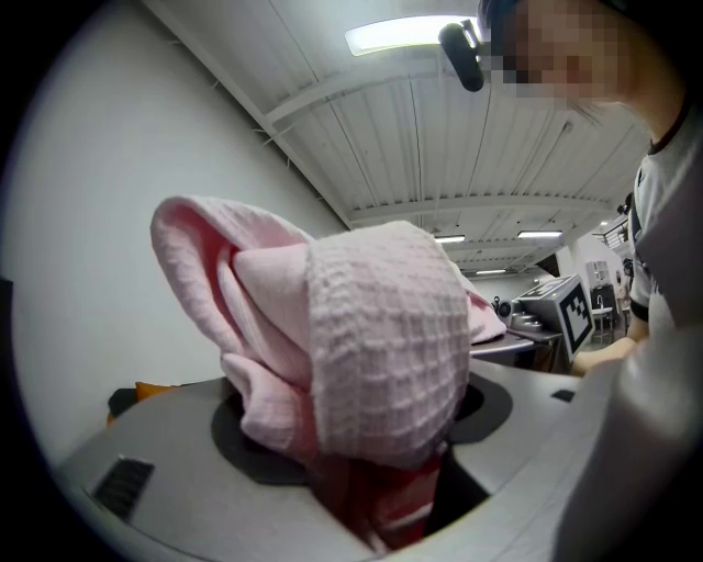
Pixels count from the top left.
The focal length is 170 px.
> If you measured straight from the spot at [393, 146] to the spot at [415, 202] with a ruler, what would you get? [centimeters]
99.9 cm
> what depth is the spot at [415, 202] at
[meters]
2.290 m
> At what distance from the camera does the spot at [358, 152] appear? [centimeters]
156.4 cm
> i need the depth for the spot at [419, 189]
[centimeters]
206.4 cm
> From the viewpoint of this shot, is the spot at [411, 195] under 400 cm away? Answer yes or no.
Yes
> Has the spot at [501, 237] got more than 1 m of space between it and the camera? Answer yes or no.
Yes
